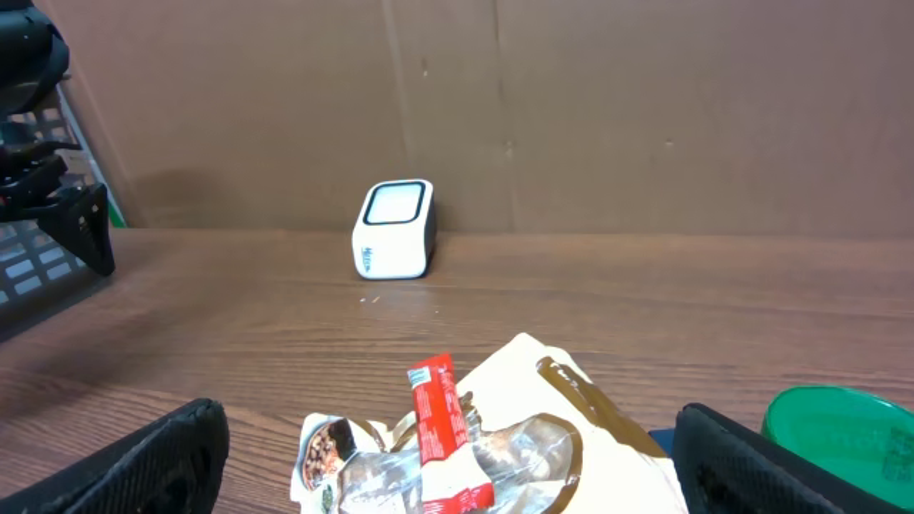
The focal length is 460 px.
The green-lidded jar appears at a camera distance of 20 centimeters.
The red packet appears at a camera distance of 25 centimeters.
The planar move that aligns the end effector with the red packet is 0 centimeters left and 12 centimeters down.
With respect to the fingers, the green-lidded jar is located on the right.
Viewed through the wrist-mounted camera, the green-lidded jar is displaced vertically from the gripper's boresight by 8 centimeters down.
